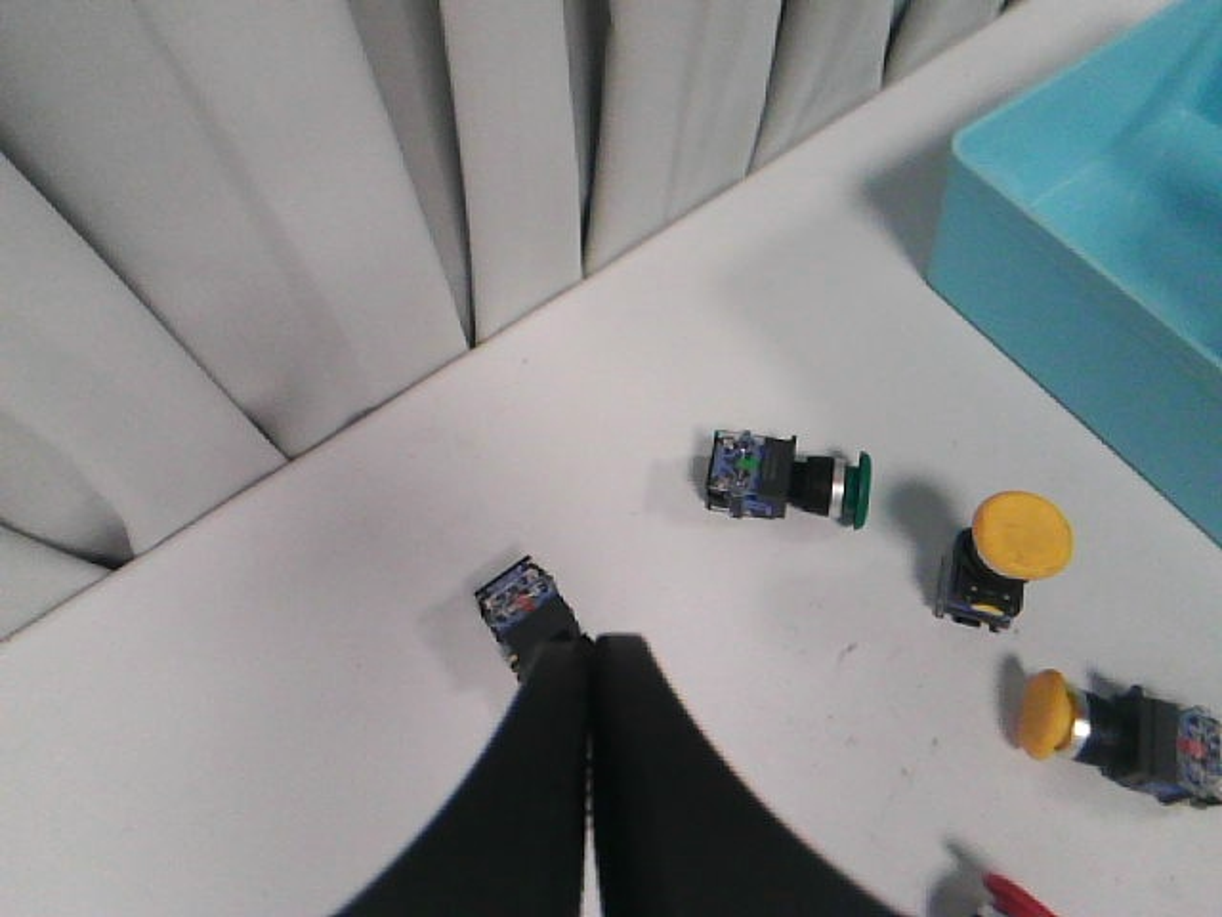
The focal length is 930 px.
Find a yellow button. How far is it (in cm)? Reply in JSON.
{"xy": [1020, 530], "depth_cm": 38.2}
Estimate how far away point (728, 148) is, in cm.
53.7
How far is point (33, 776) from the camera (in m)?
0.42
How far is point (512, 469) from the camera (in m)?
0.50
